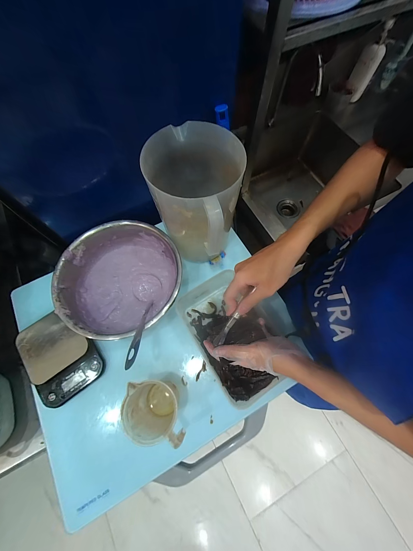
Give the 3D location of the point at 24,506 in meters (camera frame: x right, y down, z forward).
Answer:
(-0.906, 1.148, 1.070)

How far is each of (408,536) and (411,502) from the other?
128 millimetres

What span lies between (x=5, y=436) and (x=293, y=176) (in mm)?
1370

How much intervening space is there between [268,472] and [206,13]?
1626 millimetres

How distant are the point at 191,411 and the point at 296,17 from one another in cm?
82.8

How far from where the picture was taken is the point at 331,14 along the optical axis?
42.8 cm

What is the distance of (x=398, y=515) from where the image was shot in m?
0.993

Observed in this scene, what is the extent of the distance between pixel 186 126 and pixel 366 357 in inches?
18.84

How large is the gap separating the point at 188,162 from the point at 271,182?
75.4cm

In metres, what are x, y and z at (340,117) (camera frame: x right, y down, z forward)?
(0.598, -0.706, 0.961)

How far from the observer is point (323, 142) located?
1.016 metres

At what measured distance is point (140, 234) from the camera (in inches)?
20.93

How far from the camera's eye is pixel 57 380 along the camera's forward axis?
1.523 feet

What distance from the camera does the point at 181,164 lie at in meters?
0.480

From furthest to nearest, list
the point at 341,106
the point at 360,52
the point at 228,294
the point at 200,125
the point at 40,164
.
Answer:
the point at 341,106 → the point at 360,52 → the point at 40,164 → the point at 200,125 → the point at 228,294

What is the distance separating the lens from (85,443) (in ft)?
1.470

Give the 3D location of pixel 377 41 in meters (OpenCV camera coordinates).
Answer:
(0.614, -0.839, 0.770)

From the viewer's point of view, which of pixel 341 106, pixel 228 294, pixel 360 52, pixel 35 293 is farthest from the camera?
pixel 341 106

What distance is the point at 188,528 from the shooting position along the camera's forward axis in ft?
3.306

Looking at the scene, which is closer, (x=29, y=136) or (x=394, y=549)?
(x=29, y=136)

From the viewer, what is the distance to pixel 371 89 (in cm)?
90.8

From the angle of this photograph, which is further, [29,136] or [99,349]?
[29,136]

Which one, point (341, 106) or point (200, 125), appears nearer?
point (200, 125)
